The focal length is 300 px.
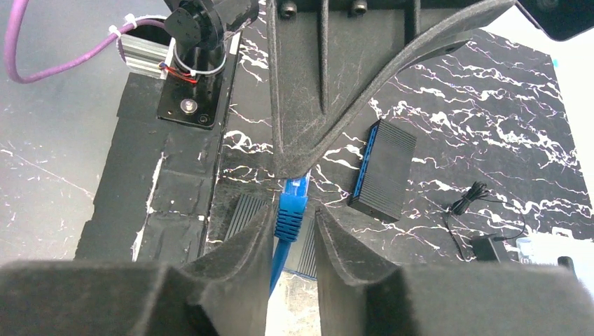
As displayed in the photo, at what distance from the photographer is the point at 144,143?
35.7 cm

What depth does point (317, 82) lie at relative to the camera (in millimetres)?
132

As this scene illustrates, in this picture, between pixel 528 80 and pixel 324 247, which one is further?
pixel 528 80

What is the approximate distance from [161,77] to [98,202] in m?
0.173

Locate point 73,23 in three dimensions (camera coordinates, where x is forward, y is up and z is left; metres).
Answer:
(0.377, 0.185, 0.281)

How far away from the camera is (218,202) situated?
1.193 feet

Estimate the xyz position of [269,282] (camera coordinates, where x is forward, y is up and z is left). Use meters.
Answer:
(0.123, -0.045, 0.011)

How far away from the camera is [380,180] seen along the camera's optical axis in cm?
41.5

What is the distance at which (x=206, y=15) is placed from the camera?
0.287 meters

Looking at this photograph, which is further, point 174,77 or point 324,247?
point 174,77

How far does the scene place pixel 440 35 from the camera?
126mm

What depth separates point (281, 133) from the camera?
5.28 inches

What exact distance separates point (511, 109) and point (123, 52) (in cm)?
68.2

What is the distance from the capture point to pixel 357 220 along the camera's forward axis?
415 millimetres

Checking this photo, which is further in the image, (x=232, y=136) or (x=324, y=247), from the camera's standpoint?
(x=232, y=136)

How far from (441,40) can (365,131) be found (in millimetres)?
324

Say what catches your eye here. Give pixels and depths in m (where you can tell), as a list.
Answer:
- blue cable plug (291, 203)
- flat matte-black ribbed box (383, 168): 0.423 m

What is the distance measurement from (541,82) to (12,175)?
922 mm
